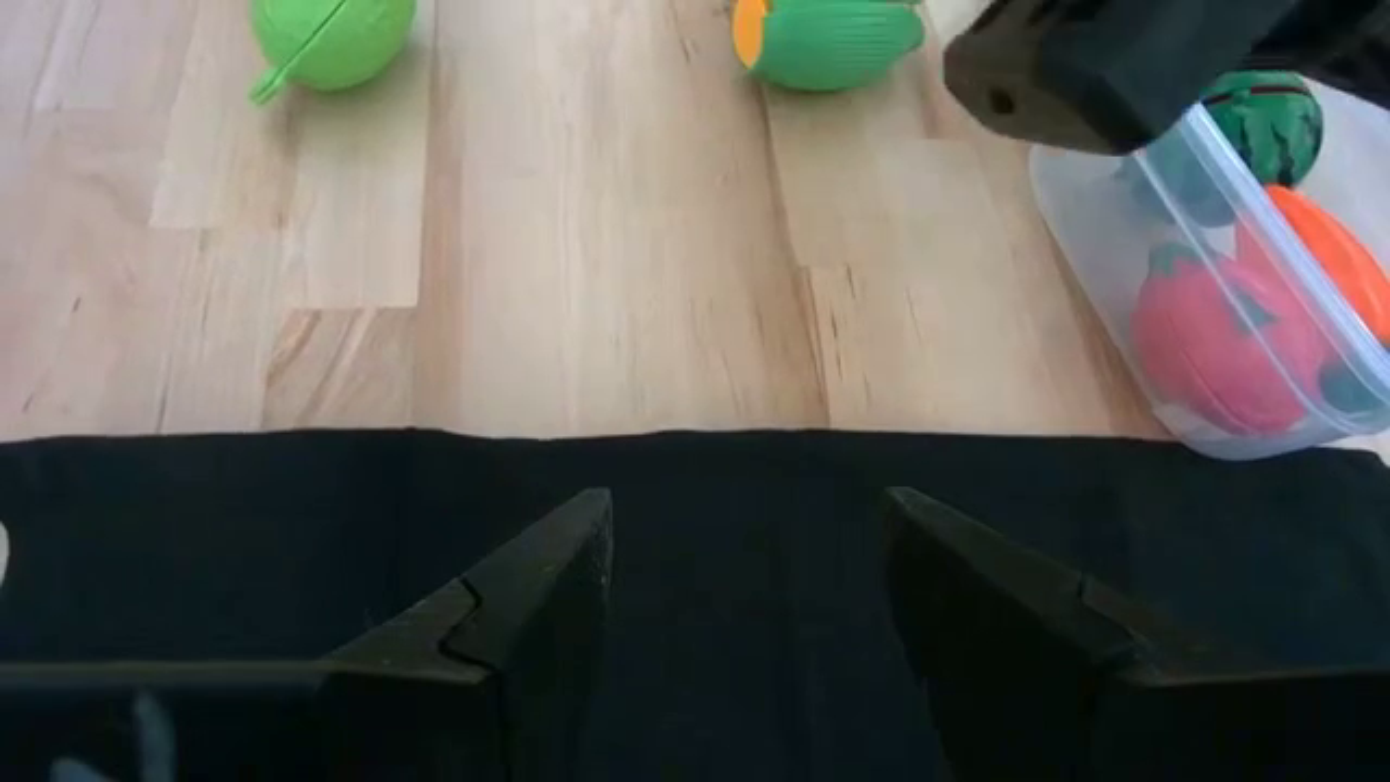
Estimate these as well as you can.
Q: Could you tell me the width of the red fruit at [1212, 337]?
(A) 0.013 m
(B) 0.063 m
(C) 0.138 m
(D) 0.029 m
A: (B) 0.063 m
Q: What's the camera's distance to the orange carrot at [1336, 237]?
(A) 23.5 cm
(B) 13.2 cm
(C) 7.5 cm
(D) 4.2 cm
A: (A) 23.5 cm
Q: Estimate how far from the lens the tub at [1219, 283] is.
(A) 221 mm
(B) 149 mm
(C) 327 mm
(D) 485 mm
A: (A) 221 mm
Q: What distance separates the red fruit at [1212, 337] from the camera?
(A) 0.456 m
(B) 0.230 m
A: (B) 0.230 m
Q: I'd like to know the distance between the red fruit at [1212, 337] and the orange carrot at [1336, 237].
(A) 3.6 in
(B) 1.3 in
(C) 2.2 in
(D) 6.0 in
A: (C) 2.2 in
